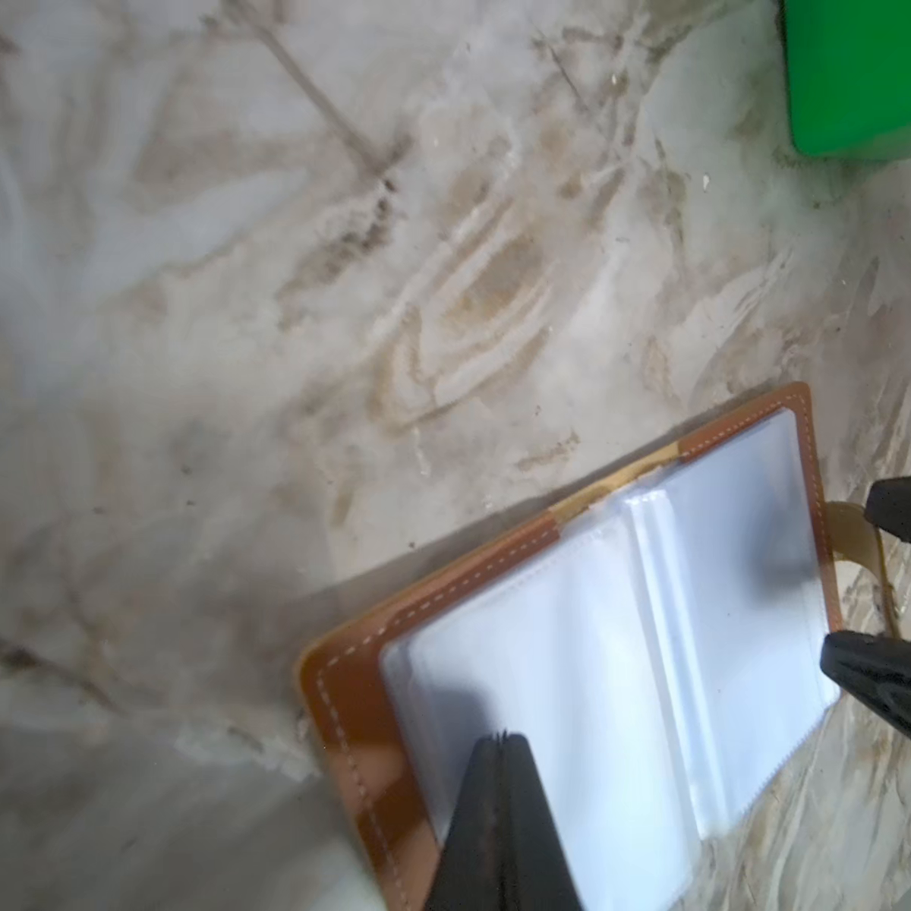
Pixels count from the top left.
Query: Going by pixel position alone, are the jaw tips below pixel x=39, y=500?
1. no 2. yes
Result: 2
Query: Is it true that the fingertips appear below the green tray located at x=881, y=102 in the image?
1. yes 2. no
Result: 1
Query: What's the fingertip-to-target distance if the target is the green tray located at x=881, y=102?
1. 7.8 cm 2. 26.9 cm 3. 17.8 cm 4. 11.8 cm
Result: 3
